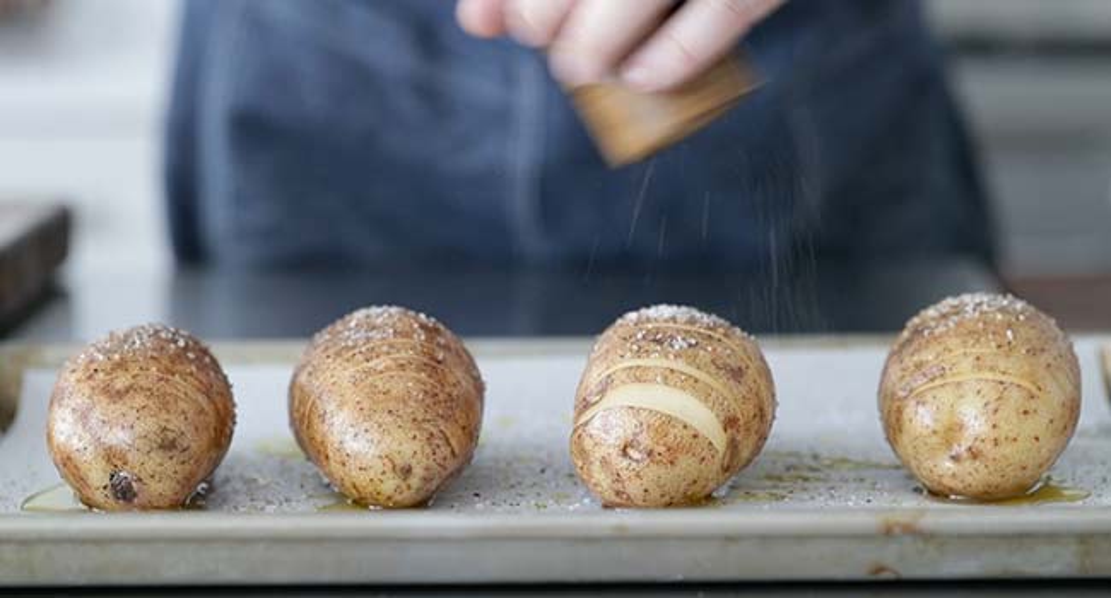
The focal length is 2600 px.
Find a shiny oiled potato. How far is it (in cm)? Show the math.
Position in the image: (669, 409)
Opposite edges: (590, 489), (744, 334)
Size in the image = sqrt((744 - 590)^2 + (489 - 334)^2) = 218 px
True size ≈ 7.6 cm
Distance from the camera = focal length * true size / size in the image = 2600 * 7.6 / 218 = 90.6 cm
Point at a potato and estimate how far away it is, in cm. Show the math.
Position in the image: (980, 397)
Opposite edges: (946, 494), (1014, 298)
Size in the image = sqrt((1014 - 946)^2 + (494 - 298)^2) = 207 px
True size ≈ 7.4 cm
Distance from the camera = focal length * true size / size in the image = 2600 * 7.4 / 207 = 92.9 cm
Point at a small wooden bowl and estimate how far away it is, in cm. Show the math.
Position in the image: (658, 111)
Opposite edges: (588, 130), (758, 82)
Size in the image = sqrt((758 - 588)^2 + (130 - 82)^2) = 177 px
True size ≈ 6.5 cm
Distance from the camera = focal length * true size / size in the image = 2600 * 6.5 / 177 = 95.5 cm
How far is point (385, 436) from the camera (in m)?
0.912
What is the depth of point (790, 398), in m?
1.101
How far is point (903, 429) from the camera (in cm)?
93.3
